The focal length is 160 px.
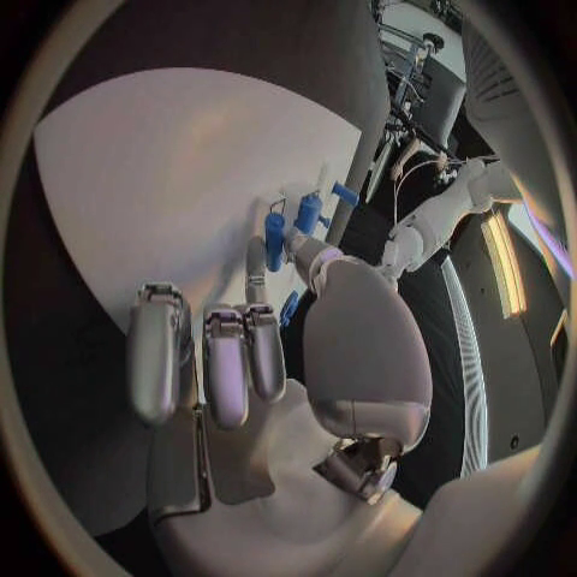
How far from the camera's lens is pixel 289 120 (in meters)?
0.096

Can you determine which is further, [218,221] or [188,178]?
[218,221]

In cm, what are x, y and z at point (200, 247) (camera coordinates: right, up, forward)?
(-5.1, 2.0, 9.0)

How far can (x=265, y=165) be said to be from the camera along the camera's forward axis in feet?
0.336

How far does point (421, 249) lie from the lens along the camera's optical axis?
318 millimetres

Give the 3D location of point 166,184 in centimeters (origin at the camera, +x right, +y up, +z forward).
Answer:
(-5.2, 3.7, 5.5)

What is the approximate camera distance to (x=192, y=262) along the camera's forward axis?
0.090m

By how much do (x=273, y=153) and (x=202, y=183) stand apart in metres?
0.058

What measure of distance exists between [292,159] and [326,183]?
10.1 cm

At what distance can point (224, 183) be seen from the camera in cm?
8.3

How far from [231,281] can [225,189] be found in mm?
67

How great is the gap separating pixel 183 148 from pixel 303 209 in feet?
0.352

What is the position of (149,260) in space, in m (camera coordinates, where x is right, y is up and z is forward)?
(-0.067, 0.011, 0.064)

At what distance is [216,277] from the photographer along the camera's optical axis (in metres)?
0.117

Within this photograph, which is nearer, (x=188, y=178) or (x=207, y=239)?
(x=188, y=178)

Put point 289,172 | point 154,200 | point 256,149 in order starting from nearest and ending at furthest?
point 154,200 → point 256,149 → point 289,172

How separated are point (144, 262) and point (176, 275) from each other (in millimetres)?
22

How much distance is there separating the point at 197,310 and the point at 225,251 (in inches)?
1.65

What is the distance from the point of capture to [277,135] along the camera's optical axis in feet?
0.314

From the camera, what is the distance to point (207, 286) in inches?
4.40

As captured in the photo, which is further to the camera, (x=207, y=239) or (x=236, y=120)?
(x=207, y=239)

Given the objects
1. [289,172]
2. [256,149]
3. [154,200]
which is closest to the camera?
[154,200]

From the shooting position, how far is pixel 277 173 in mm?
118
